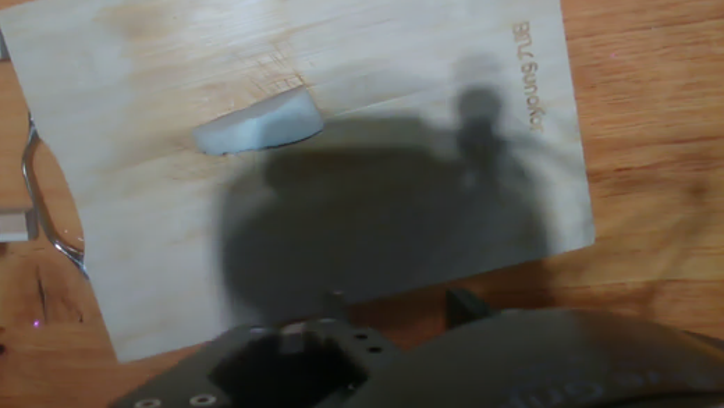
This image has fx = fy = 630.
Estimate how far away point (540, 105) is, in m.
0.399
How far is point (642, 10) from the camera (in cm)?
40.5
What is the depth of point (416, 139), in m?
0.400
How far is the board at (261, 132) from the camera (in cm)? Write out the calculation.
Physical span: about 32.3 cm
Edge pixels: (68, 181), (568, 56)
Apparent span = sqrt((568 - 68)^2 + (181 - 56)^2) = 515 px
Depth = focal length * physical span / apparent span = 630 * 32.3 / 515 = 39.5 cm
